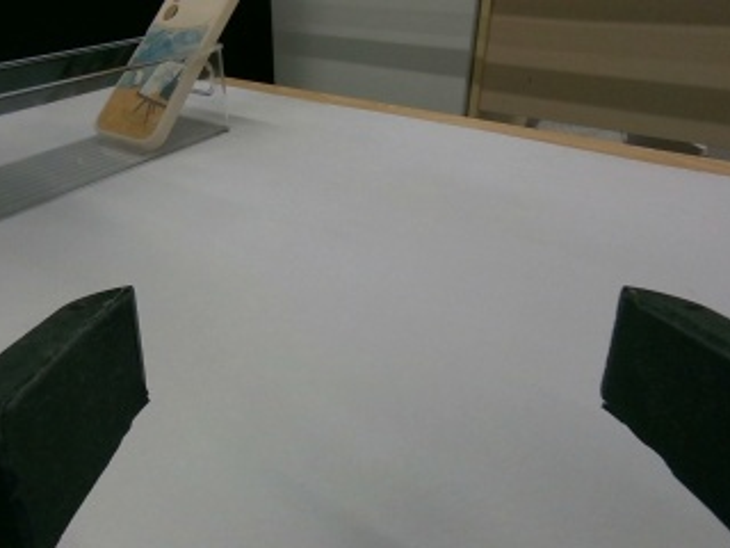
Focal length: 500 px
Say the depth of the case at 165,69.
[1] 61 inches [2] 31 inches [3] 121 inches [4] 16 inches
[4]
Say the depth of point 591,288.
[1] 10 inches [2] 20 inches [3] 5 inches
[1]
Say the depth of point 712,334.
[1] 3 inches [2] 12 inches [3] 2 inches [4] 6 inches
[1]
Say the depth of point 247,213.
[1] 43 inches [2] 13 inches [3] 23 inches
[2]
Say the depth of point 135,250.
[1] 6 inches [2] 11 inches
[2]
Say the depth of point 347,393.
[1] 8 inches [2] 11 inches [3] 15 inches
[1]
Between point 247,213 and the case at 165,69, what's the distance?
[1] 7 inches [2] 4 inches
[1]
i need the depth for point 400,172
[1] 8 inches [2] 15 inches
[2]
